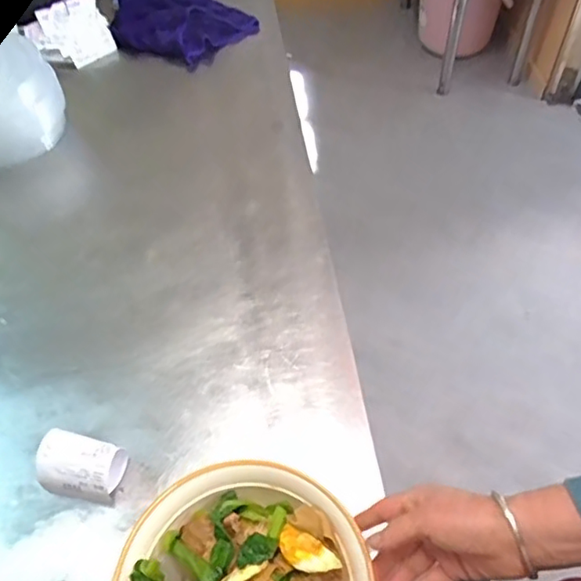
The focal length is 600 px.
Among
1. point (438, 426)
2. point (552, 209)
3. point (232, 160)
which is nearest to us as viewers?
point (232, 160)

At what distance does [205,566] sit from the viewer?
1.652 feet

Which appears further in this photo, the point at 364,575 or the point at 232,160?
the point at 232,160

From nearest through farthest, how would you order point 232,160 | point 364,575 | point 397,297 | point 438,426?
1. point 364,575
2. point 232,160
3. point 438,426
4. point 397,297

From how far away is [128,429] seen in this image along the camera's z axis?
0.656 metres

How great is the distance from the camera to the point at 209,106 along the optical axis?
3.118ft

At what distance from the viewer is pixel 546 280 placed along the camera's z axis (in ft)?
5.266

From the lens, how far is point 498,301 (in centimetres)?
158.4

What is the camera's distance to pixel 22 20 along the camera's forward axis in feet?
3.359

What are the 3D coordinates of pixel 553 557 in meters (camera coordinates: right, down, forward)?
(0.183, 0.186, 0.416)

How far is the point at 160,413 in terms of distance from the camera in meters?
0.668

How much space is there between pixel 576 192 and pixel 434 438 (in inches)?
36.63

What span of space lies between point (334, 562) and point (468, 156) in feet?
4.897

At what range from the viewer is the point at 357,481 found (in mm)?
600

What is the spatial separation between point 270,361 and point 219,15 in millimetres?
670

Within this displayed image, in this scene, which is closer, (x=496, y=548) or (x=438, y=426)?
(x=496, y=548)

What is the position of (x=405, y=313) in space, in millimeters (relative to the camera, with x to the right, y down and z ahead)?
(297, 60, 1537)

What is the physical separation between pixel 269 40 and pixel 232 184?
0.361 metres

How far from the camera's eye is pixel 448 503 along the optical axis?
1.499ft

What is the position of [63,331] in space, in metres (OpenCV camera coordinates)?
(-0.279, 0.051, 0.734)

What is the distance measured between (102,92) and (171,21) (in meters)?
0.171

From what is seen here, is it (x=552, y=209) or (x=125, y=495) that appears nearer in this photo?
(x=125, y=495)

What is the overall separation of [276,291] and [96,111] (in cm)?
52.9
